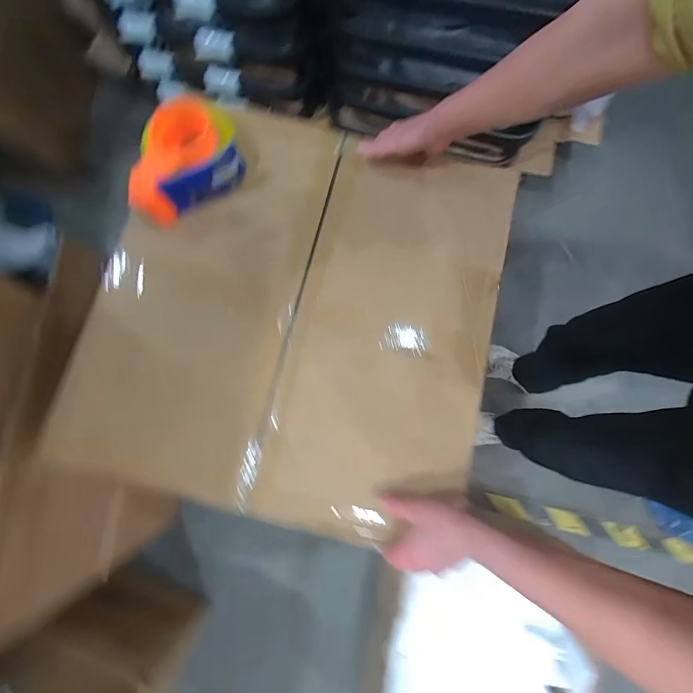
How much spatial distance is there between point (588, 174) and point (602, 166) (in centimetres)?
4.8

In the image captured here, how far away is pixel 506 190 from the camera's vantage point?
0.497m

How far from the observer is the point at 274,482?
415 millimetres

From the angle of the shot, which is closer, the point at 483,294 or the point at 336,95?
the point at 483,294

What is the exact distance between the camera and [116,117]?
1.089m

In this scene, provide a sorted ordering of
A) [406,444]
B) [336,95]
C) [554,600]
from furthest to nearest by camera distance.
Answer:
[336,95], [406,444], [554,600]

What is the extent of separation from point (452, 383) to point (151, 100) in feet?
4.354

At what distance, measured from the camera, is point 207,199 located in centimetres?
47.4

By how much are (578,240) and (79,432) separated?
133.7 cm

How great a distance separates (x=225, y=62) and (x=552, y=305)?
1.133m

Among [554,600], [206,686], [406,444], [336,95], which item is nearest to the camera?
[554,600]

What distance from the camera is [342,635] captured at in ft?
2.750

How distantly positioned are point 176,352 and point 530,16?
96.2 cm

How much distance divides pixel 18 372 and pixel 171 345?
185mm

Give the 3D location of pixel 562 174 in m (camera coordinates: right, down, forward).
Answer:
(0.664, -0.529, 1.052)

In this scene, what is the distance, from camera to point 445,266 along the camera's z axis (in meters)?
0.484

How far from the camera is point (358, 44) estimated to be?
31.22 inches

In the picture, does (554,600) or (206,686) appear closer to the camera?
(554,600)

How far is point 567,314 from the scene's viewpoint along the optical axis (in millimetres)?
1073

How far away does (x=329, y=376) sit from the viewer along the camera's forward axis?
45.2 centimetres

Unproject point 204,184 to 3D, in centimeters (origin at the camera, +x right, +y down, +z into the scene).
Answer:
(-18.9, -21.5, 45.4)

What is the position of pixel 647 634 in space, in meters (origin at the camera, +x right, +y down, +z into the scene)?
(0.193, 0.184, 0.219)

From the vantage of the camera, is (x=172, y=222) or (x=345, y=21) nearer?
(x=172, y=222)
